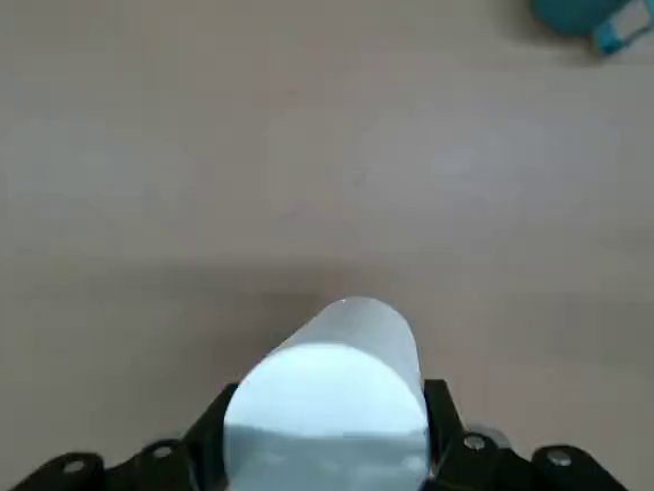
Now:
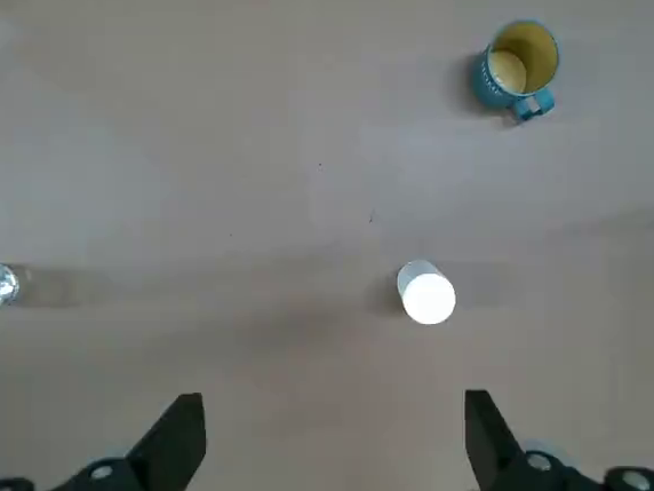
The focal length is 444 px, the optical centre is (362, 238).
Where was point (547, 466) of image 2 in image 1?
on the gripper
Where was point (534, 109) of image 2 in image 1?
[634, 28]
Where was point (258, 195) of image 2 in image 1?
[188, 128]
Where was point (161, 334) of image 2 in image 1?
[23, 319]
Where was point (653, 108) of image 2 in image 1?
out of view
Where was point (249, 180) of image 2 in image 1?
[177, 104]
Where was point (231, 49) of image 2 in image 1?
out of view
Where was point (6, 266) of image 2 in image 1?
out of view
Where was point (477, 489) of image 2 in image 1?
on the gripper
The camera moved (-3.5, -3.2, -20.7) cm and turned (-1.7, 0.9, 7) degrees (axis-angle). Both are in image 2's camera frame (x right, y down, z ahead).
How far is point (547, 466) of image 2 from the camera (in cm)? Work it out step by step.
Match in image 1: it moves with the camera, so can't triangulate
Depth by eye ≈ 9.4 cm
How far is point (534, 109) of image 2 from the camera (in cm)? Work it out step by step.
Match in image 1: (634, 28)
Lens distortion: small
Corrected for the turn = (634, 28) rotated by (1.7, -0.9, -7) degrees = (600, -18)
Parallax in y = -18 - 109 = -127 px
Pixels from centre = -18 - 238 = -256 px
Depth = (focal length · move down - pixels from centre · move ahead) / parallax = (444 · (-3.2) - (-256) · (-20.7)) / (-127) = (-1420.8 - 5299.2) / (-127) = -6720 / (-127) = 52.9 cm
